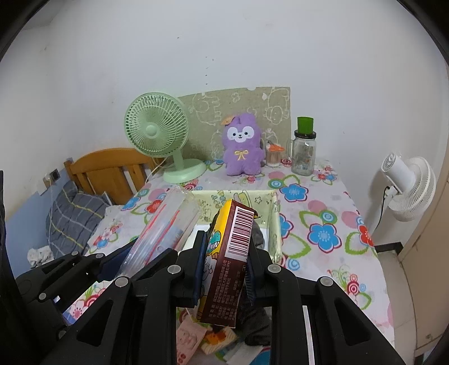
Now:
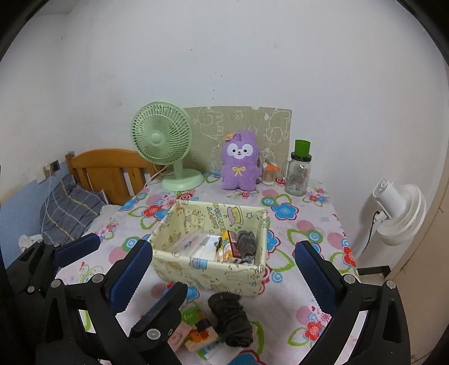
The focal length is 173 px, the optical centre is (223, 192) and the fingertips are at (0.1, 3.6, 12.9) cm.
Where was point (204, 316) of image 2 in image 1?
[219, 315]
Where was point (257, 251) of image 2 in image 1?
[270, 239]
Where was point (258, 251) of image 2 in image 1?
[272, 238]
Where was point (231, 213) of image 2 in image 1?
[238, 200]
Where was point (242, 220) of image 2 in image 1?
[250, 206]
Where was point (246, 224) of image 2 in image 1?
[255, 210]
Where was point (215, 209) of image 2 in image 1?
[220, 196]
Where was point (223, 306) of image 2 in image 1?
[239, 302]
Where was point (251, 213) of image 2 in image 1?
[260, 198]
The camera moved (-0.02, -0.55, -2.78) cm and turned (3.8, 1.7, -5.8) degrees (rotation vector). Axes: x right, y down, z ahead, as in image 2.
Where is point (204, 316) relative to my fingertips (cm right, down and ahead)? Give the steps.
In image 1: (219, 315)
Lens distortion: too large to triangulate
Estimated depth ≈ 22.0 cm
Right of the camera ≈ -3.0 cm
Down from the camera ≈ 19.5 cm
From the fingertips = (right, down, depth) − fingertips = (-3.0, 19.5, 22.0) − (0.1, 3.6, 12.9) = (-3.1, 15.9, 9.1) cm
Between the fingers? no
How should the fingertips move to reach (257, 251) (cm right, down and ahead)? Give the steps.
In image 1: (270, 239)
Lens distortion: small
With the camera's turn undone = (270, 239) rotated by (-3.8, -1.7, 5.8) degrees = (260, 256)
Shift in y = 256 − 251 = 5 px, too small to triangulate
Estimated depth ≈ 28.8 cm
Right of the camera ≈ 6.0 cm
Down from the camera ≈ 10.3 cm
From the fingertips = (right, down, depth) − fingertips = (6.0, 10.3, 28.8) − (0.1, 3.6, 12.9) = (5.9, 6.7, 15.9) cm
Between the fingers? no
